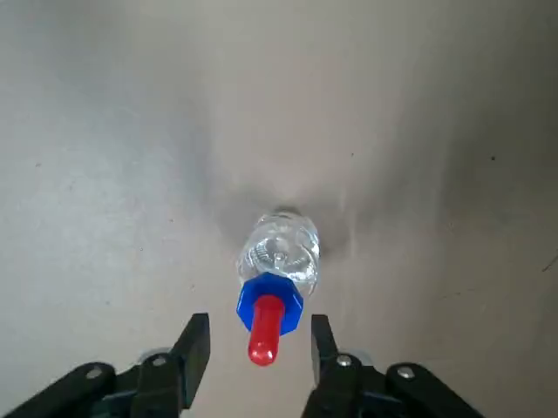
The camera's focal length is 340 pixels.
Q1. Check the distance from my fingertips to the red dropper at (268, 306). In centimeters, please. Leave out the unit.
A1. 1.5

